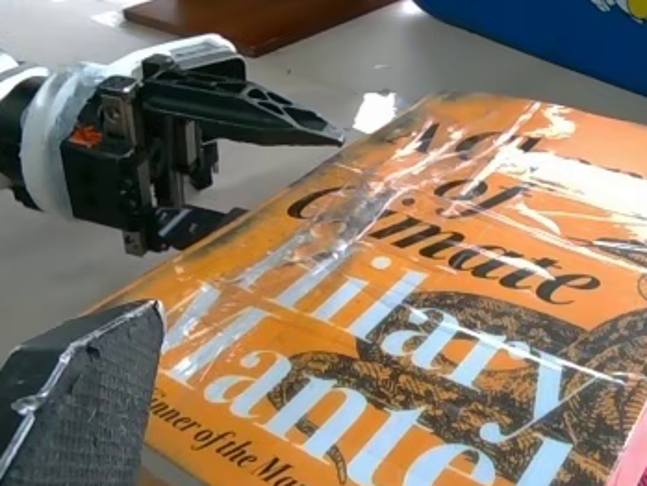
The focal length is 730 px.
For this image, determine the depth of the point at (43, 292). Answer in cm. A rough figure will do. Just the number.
31
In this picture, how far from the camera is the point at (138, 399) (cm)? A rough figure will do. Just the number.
9
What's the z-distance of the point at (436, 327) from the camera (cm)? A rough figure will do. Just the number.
19
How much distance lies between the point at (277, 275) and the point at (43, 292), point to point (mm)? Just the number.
143
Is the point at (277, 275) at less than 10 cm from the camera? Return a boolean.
false
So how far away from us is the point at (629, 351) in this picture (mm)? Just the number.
172
